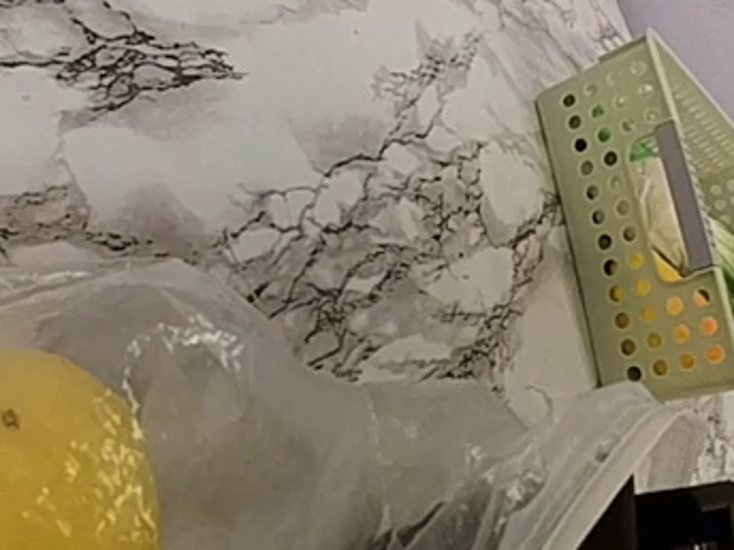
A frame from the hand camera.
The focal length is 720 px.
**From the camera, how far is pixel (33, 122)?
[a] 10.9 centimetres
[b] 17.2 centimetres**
b

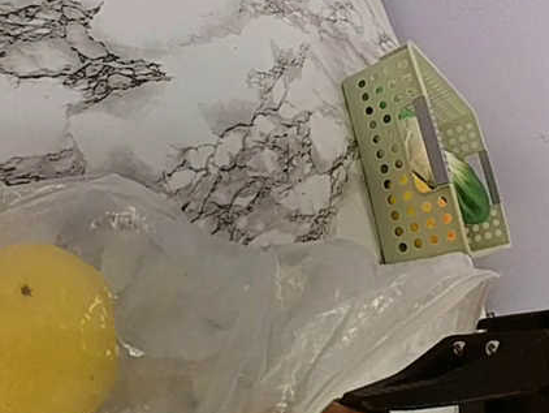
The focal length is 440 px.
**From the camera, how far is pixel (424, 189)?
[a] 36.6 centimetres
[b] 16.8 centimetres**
a

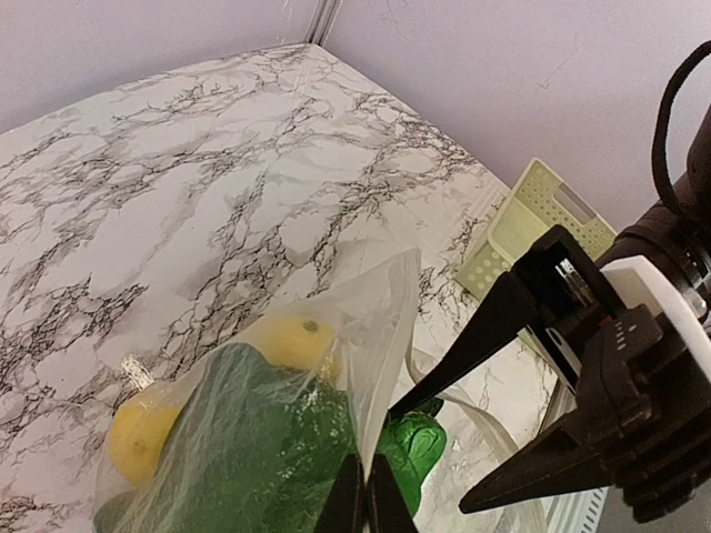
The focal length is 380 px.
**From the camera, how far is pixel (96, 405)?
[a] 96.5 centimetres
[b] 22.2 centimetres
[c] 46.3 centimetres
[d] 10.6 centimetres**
b

